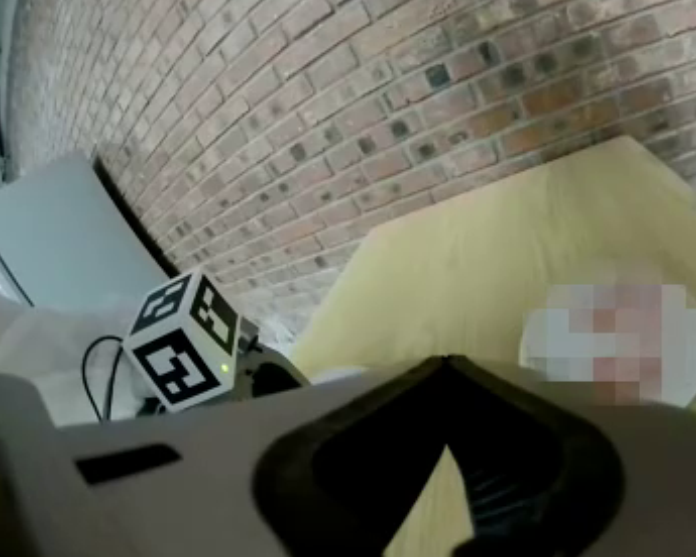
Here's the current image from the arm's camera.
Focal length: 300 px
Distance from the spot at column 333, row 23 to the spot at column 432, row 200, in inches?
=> Approx. 16.9 inches.
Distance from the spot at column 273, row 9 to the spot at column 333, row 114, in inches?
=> Approx. 10.4 inches.
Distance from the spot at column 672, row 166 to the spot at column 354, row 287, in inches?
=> Approx. 27.1 inches.
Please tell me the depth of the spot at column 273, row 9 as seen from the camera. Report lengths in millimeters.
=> Approx. 494 millimeters.
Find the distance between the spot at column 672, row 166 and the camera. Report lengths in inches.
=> Approx. 13.5 inches.
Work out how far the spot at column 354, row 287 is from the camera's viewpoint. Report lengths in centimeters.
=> Approx. 56.7 centimeters.
